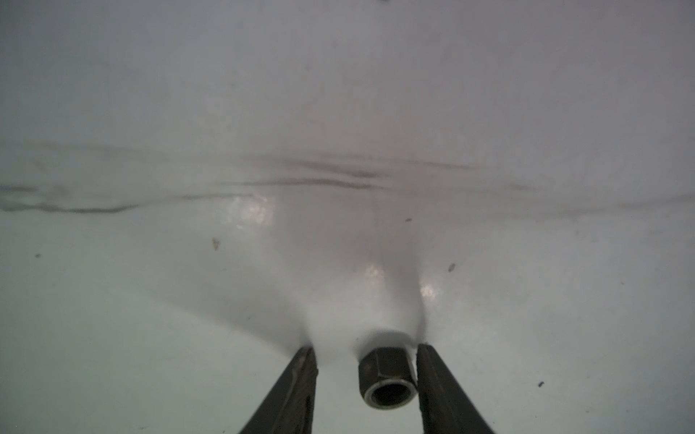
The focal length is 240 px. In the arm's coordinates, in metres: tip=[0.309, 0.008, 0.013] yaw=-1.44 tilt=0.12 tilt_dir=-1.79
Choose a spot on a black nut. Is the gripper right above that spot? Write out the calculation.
Black nut: pixel (387, 376)
Where the gripper would land: (357, 355)
Gap right in the picture ~ 0.010 m
Gap up in the picture ~ 0.001 m
Picture right, in the arm's axes = (cos(yaw), sin(yaw)) = (cos(-1.44), sin(-1.44)) = (0.130, -0.991)
Picture up, in the arm's axes = (-sin(yaw), cos(yaw)) = (0.991, 0.130)
Move = gap right * picture right + gap up * picture up = 0.010 * (0.130, -0.991) + 0.001 * (0.991, 0.130) = (0.002, -0.010) m
New position = tip + move = (0.309, 0.008) + (0.002, -0.010) = (0.311, -0.002) m
Distance to move = sqrt(0.002**2 + (-0.010)**2) = 0.010 m
Lined up (within 0.02 m)? 0.010 < 0.02, so yes
